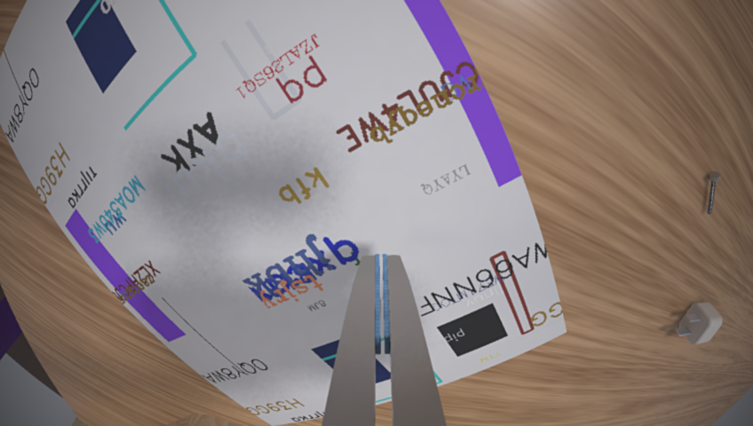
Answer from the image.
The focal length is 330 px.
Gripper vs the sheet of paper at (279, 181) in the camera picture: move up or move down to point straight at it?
Nudge it up.

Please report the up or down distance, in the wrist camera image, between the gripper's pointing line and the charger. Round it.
Jog 7 cm down.

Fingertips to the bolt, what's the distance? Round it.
That's about 17 cm.

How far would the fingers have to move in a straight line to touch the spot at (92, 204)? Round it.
I'd put it at 14 cm.

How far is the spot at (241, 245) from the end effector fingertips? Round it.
approx 6 cm

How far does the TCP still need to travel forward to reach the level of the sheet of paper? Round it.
About 2 cm along the axis.

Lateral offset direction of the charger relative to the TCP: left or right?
Right, no doubt.

